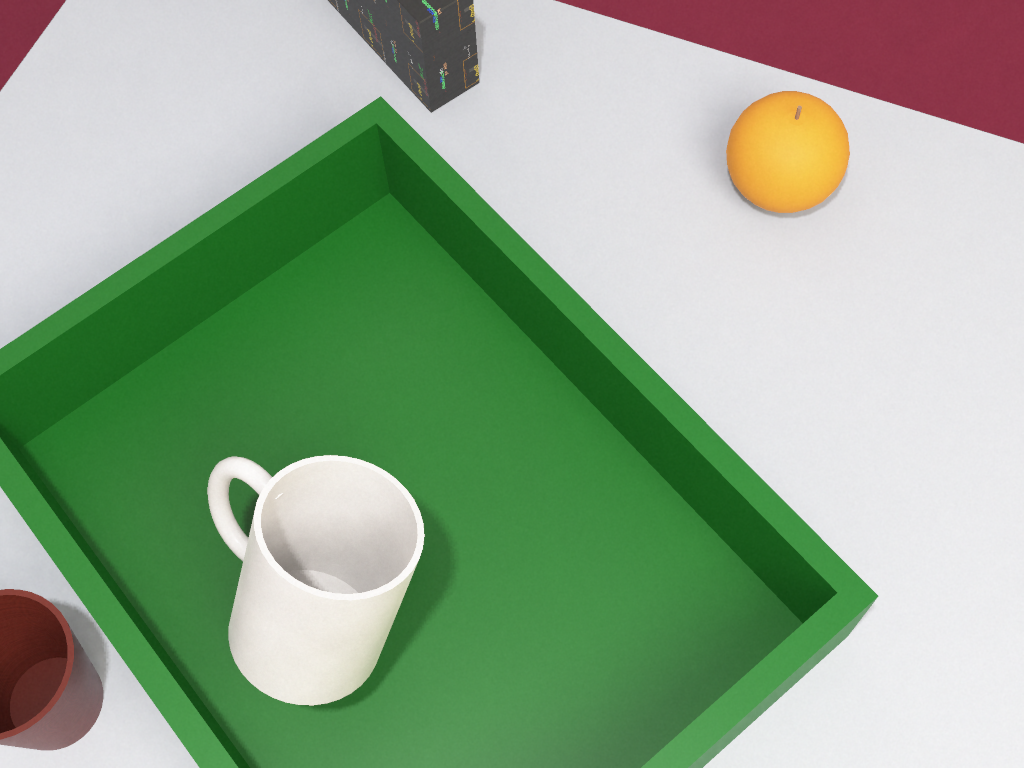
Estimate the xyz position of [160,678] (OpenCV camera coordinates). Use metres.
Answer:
(-0.169, 0.141, 0.634)

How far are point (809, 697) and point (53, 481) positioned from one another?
17.25 inches

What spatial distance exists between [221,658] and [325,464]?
17.2 centimetres

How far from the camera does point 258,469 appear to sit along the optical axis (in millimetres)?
601

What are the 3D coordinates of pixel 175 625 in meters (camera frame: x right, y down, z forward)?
(-0.183, 0.131, 0.719)

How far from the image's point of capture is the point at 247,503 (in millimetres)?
749

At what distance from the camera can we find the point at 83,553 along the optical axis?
66.2cm

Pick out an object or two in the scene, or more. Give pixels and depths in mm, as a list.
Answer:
- mug [324,549]: 656 mm

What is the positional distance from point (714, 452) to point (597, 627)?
4.63 inches

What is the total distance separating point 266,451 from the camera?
0.763 meters

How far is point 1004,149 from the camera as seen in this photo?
0.845m

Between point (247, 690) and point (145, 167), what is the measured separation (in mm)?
353

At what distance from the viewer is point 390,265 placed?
2.675 ft

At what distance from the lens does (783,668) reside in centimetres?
62.8

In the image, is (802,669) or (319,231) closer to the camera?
(802,669)

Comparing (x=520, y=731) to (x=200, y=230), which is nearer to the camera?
(x=520, y=731)

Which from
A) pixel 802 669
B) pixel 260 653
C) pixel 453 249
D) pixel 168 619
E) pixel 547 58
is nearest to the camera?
pixel 260 653

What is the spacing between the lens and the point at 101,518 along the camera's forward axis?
0.747 meters
